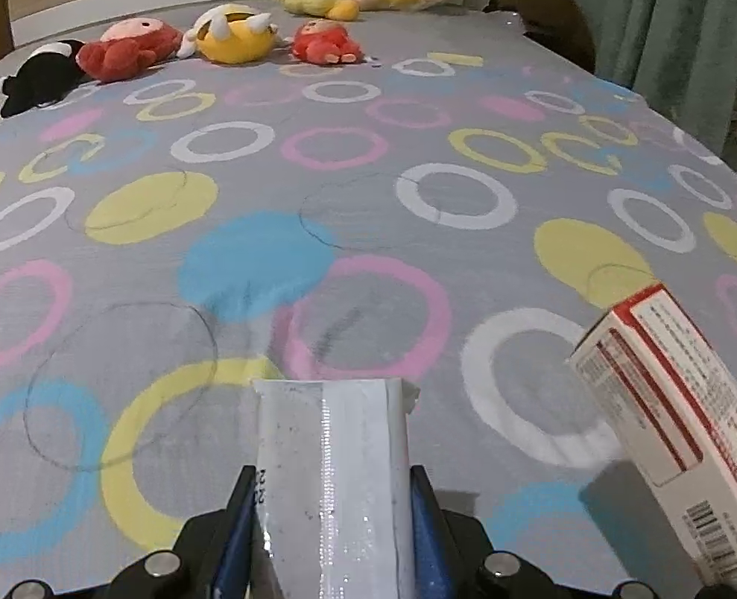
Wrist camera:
(1) I need to know which of pixel [106, 581] and pixel [262, 270] is farther from the camera. Answer in a sentence.
Solution: As for pixel [106, 581] and pixel [262, 270], the farther away is pixel [262, 270].
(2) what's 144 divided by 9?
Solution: 144 divided by 9 is 16.
(3) How much farther into the scene does pixel [112, 236] lie than the white crinkly plastic snack wrapper at [334, 533]? Answer in a sentence.
Solution: Pixel [112, 236] is farther from the camera than the white crinkly plastic snack wrapper at [334, 533] by 21.1 centimeters.
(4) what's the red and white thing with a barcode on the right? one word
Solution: Box
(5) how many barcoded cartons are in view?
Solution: Just one
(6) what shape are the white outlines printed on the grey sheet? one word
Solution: Rings
(7) How far does the camera sit from pixel [74, 469]? Answer in a sentence.
Solution: By my estimate, pixel [74, 469] is 17.1 centimeters from the camera.
(8) What depth would a depth sensor at the camera report for pixel [542, 124]? Answer in a sentence.
Solution: The estimated depth of pixel [542, 124] from the camera is 55.2 centimeters.
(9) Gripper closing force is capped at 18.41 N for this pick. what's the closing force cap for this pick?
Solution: The closing force is capped at 18.41 N.
